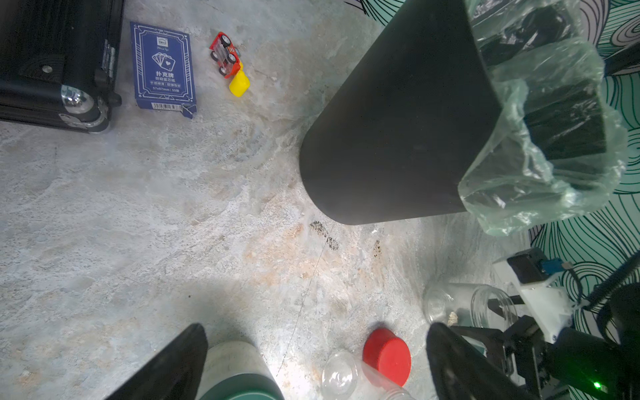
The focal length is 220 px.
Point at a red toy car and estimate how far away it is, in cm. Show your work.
Pixel: (225, 54)
Opposite edges: (214, 60), (235, 48)
Size in pixels = √((235 − 214)² + (60 − 48)²) = 24 px
Physical size ≈ 3.3 cm
Depth = focal length × physical size / size in pixels = 220 × 3.3 / 24 = 30.2 cm
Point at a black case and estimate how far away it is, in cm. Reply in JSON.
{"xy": [58, 36], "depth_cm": 19.0}
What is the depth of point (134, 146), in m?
0.254
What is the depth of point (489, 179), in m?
0.136
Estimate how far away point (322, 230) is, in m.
0.336
